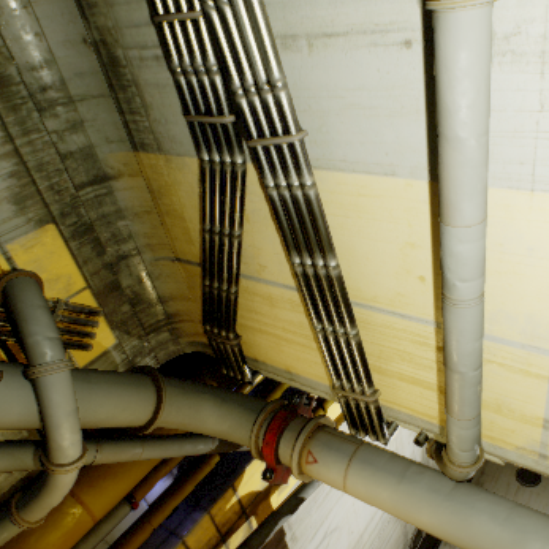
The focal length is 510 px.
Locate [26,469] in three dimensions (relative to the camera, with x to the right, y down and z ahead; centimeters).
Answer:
(-200, 162, 436)

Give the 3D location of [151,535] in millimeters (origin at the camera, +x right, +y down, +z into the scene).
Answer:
(-1577, 3432, 6625)

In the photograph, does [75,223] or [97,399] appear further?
[75,223]

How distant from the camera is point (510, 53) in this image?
2.28m

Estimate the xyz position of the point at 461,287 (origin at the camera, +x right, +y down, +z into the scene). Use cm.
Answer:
(107, 7, 276)

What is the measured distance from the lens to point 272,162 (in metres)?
3.39

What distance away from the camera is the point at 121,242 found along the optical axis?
5069 millimetres

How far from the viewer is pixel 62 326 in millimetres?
4746

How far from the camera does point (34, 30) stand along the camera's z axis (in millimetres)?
4228

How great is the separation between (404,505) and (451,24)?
11.2ft

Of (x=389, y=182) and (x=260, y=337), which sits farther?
(x=260, y=337)

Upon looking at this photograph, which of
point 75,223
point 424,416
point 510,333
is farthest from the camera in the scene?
point 75,223

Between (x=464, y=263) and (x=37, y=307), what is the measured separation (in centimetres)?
309

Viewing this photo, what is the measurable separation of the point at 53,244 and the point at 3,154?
0.77 m

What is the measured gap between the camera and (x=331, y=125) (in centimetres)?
313

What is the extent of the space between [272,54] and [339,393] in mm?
2653

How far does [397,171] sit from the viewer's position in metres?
2.98

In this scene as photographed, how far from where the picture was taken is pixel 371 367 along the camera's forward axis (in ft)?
13.4

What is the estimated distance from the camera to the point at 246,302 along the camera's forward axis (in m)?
4.75

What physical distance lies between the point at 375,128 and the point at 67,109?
2.75 m

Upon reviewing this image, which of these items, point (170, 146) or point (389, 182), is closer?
point (389, 182)

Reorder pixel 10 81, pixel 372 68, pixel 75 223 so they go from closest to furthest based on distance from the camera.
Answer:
1. pixel 372 68
2. pixel 10 81
3. pixel 75 223

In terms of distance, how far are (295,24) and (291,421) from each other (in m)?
3.33
